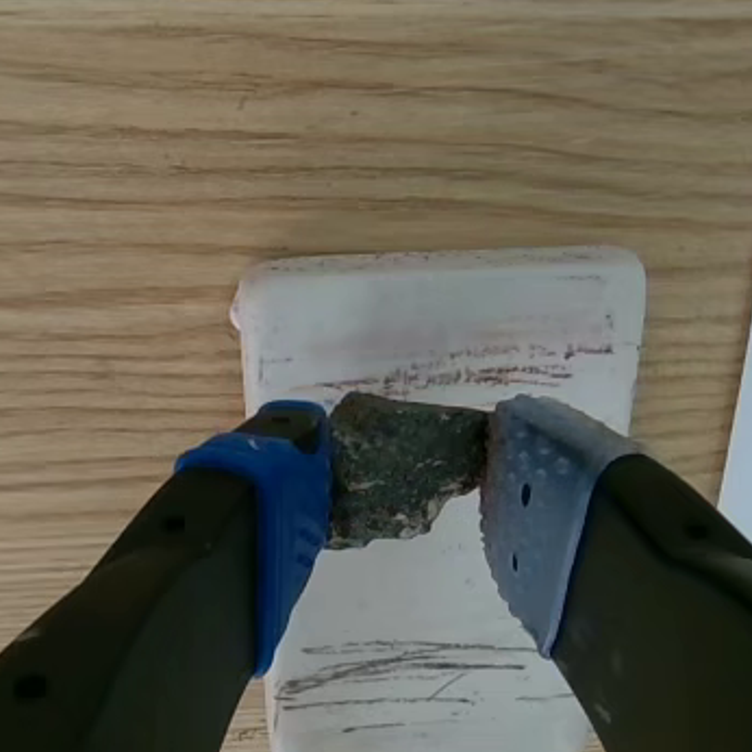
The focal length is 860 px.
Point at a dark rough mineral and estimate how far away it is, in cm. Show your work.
Pixel: (394, 468)
Endpoints: (408, 403), (408, 537)
Apparent size = 537 - 403 = 134 px
Actual size ≈ 2.2 cm
Depth = focal length · actual size / apparent size = 860 · 2.2 / 134 = 14.1 cm
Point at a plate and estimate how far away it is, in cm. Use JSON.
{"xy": [433, 640], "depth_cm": 14.4}
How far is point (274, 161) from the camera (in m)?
0.12
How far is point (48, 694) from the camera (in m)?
0.07
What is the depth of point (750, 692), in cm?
8.0
